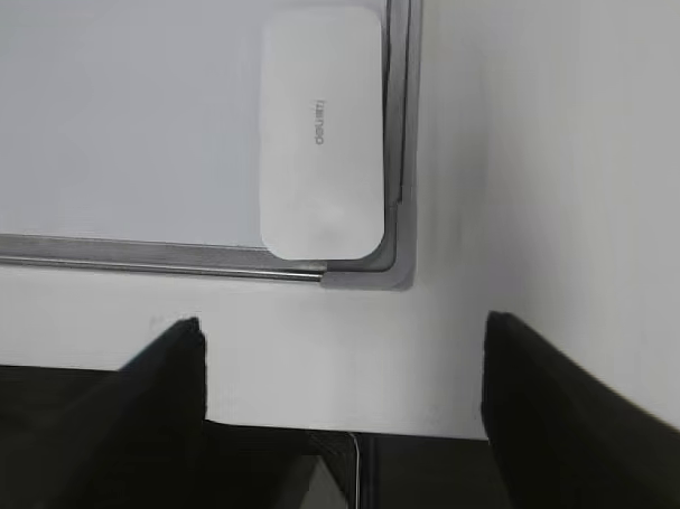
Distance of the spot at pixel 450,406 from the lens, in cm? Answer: Approx. 30.2 cm.
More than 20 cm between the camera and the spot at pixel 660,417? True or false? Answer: True.
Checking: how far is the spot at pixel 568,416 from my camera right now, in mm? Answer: Approx. 84 mm.
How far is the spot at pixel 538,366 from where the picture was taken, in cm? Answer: Approx. 9.5 cm.
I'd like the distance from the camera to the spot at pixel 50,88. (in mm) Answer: Approx. 338 mm.
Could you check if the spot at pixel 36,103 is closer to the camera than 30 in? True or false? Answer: True.
